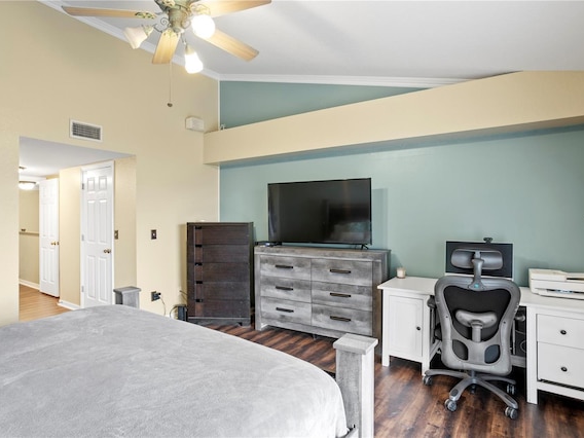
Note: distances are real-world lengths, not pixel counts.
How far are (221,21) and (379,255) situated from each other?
8.34 feet

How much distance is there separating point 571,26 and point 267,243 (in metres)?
3.13

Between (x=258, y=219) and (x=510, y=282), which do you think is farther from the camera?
(x=258, y=219)

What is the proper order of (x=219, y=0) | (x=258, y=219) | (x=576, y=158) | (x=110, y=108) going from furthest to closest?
(x=258, y=219)
(x=110, y=108)
(x=576, y=158)
(x=219, y=0)

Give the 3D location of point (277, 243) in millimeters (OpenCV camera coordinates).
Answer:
(-179, 291, 3997)

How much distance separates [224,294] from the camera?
12.9ft

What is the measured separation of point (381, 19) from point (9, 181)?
315cm

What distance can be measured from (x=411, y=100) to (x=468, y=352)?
2136mm

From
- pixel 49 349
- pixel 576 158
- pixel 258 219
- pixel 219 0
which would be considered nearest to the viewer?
pixel 49 349

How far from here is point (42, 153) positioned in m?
3.58

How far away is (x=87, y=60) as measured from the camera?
3241 mm

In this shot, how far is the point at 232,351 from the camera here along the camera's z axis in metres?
1.45

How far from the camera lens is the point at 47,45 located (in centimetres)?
296

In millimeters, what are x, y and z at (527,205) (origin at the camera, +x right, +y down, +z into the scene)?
(2042, -120, 2867)

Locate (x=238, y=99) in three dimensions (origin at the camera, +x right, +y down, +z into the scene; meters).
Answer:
(-0.73, -1.63, 4.52)

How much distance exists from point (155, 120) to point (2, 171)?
62.7 inches

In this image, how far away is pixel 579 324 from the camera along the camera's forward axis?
7.21 feet

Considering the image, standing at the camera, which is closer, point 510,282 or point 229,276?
point 510,282

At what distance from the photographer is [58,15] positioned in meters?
3.01

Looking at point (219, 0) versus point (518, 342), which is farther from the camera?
point (518, 342)

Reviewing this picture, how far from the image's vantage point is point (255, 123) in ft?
13.1

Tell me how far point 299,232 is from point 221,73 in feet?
8.11

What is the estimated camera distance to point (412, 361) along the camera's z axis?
2996 mm
